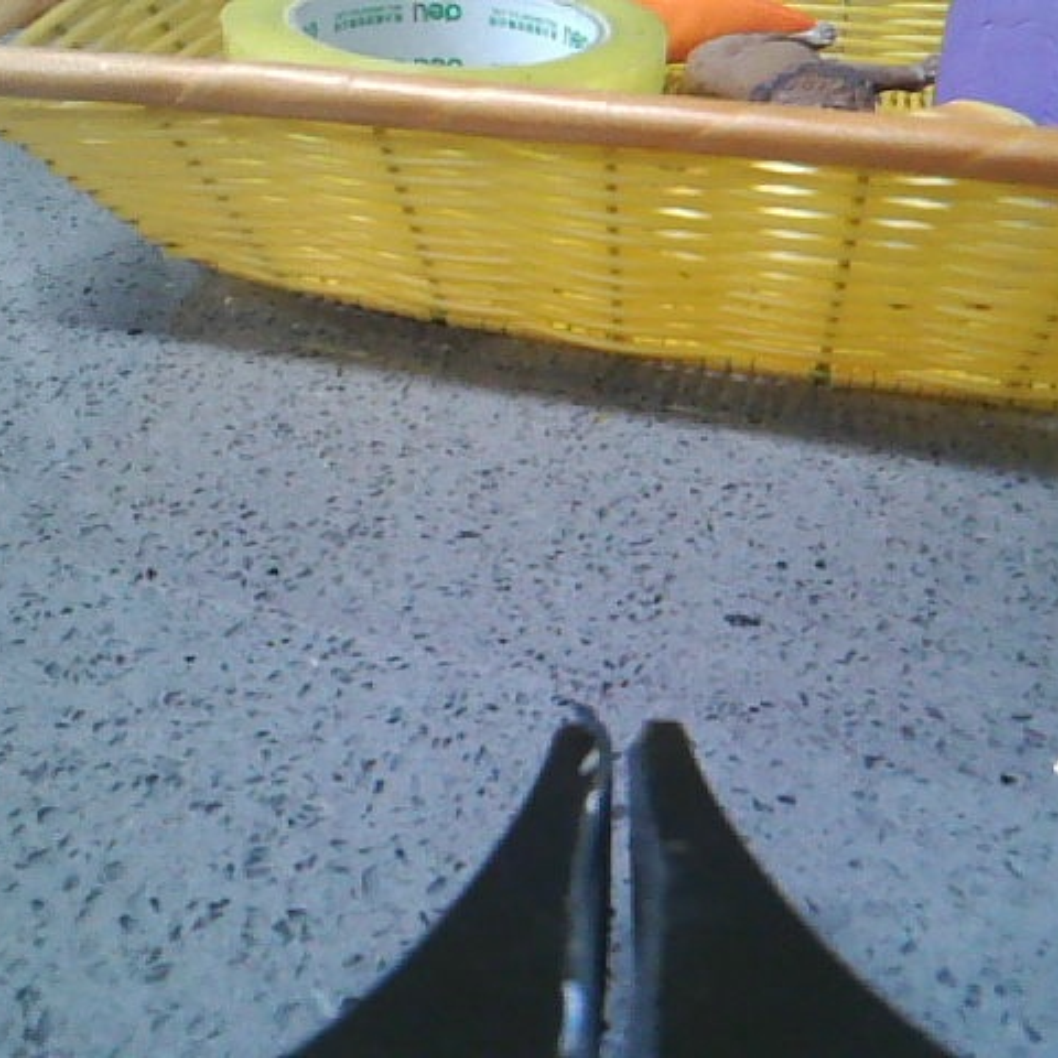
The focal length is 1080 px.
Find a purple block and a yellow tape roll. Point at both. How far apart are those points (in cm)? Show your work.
Purple block: at (1050, 60), depth ~ 30.8 cm
Yellow tape roll: at (510, 42), depth ~ 31.7 cm
Offset in the image plane ~ 15.4 cm
Depth offset = 31.7 - 30.8 = 0.9 cm
Distance = sqrt(offset in the image plane**2 + depth offset**2) = sqrt(15.4**2 + 0.9**2) = 15.4 cm
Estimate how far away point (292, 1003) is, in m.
0.137
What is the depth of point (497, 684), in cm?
17.9
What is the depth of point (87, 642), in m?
0.182
